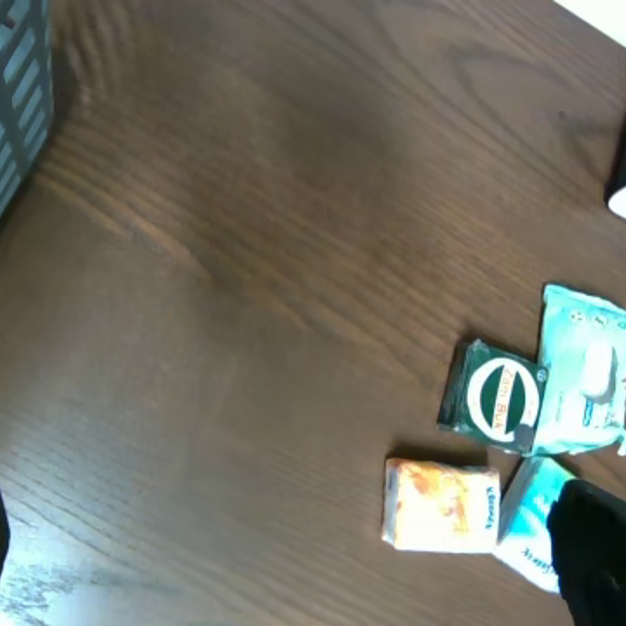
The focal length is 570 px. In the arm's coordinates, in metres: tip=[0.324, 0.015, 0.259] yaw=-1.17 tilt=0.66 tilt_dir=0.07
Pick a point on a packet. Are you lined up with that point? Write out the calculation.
Packet: at (592, 332)
Spot straight below the gripper: (165, 436)
Offset right in the image ≈ 0.301 m
Offset up in the image ≈ 0.075 m
Image right, in the arm's axes = (cos(yaw), sin(yaw)) = (cos(-1.17), sin(-1.17)) = (0.390, -0.921)
Image up, in the arm's axes = (-sin(yaw), cos(yaw)) = (0.921, 0.390)
Move = offset right × image right + offset up × image up = 0.301 × (0.390, -0.921) + 0.075 × (0.921, 0.390) = (0.186, -0.248) m
Goal = tip + move = (0.324, 0.015) + (0.186, -0.248) = (0.510, -0.233) m
Length of the move = √(0.186² + (-0.248)²) = 0.310 m
Lined up (within 0.02 m)? 0.310 ≥ 0.02, so no
